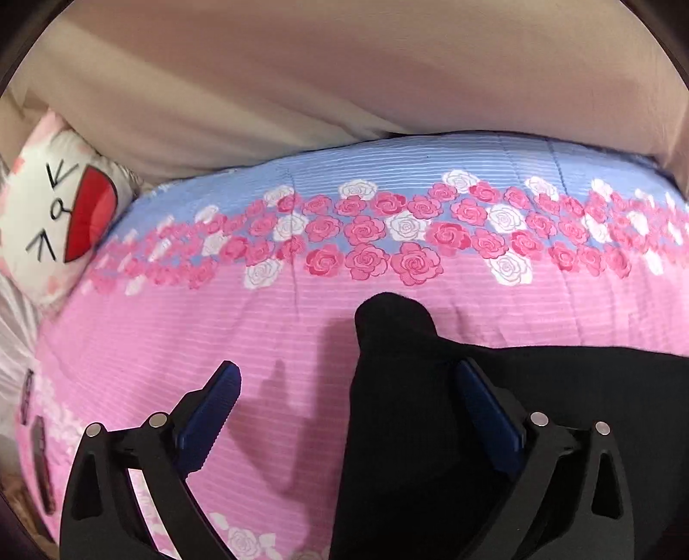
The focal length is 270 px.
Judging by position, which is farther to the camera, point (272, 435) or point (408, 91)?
point (408, 91)

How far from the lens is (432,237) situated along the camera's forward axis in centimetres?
19.8

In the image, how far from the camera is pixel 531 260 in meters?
0.167

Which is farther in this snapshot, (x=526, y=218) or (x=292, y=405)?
(x=526, y=218)

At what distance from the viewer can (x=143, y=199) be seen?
16.29 inches

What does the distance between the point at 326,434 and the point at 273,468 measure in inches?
1.51

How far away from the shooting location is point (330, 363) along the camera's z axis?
15.7 centimetres

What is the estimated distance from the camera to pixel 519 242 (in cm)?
17.8

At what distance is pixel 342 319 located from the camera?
173 millimetres

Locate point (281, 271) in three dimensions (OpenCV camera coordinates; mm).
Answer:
(-51, -15, 209)

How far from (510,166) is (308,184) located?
226 mm

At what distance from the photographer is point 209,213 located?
299 mm

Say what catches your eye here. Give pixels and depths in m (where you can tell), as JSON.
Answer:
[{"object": "beige curtain", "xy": [345, 73], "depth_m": 0.188}, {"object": "pants", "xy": [431, 431]}, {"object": "white cat-face pillow", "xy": [56, 207]}]

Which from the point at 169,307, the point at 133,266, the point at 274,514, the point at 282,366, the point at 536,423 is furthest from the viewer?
the point at 133,266

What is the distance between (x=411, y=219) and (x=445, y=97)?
0.449 feet

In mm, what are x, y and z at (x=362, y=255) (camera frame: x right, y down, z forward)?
(13, -27, 202)

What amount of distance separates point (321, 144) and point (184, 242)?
0.682 feet

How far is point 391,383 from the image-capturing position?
12.4 cm
